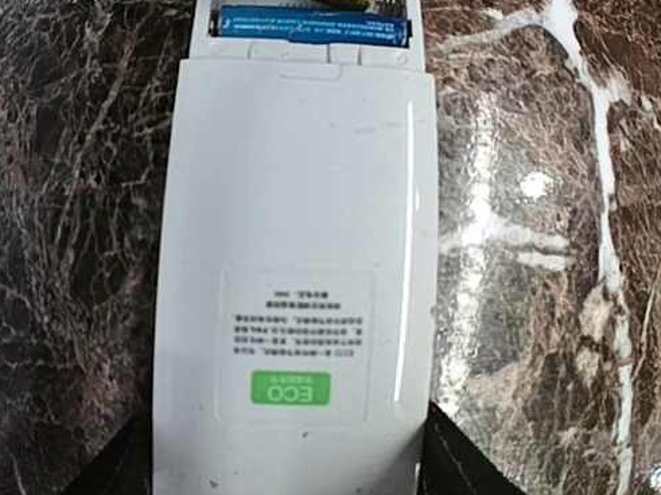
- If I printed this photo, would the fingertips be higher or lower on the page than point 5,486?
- The fingertips are higher in the photo.
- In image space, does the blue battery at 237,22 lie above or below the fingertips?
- In the shot, the blue battery at 237,22 is above the fingertips.
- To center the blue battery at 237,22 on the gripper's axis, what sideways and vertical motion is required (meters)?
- You'd move 0.011 meters to the left and 0.080 meters up.
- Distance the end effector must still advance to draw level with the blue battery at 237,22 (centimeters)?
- 4.2 centimeters more.
